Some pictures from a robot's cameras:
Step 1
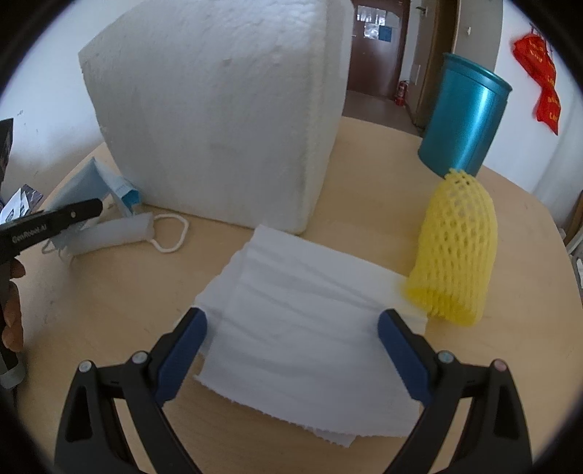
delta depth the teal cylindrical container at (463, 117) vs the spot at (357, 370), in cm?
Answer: 4.9 centimetres
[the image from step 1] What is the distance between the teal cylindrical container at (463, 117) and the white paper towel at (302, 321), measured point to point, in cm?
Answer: 24.5 centimetres
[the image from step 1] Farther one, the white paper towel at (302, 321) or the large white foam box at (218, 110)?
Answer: The white paper towel
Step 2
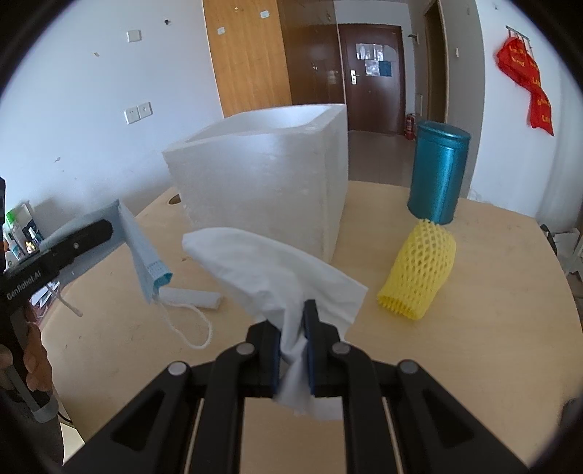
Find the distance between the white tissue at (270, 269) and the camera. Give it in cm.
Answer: 10.6 centimetres
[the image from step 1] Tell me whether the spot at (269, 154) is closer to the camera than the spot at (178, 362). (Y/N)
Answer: N
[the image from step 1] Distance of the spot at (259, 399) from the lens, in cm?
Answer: 9.0 centimetres
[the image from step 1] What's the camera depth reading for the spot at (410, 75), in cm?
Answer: 231.8 centimetres
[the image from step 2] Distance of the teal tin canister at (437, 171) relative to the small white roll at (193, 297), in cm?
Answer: 36.0 centimetres
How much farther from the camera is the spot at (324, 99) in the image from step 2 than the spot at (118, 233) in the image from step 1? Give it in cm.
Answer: 189.5 centimetres
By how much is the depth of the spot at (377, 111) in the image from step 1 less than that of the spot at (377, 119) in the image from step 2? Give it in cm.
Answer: 81.0 centimetres
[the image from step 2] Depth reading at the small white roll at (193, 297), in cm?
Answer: 24.9 centimetres
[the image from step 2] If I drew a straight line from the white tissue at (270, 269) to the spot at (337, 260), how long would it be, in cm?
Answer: 17.5 centimetres
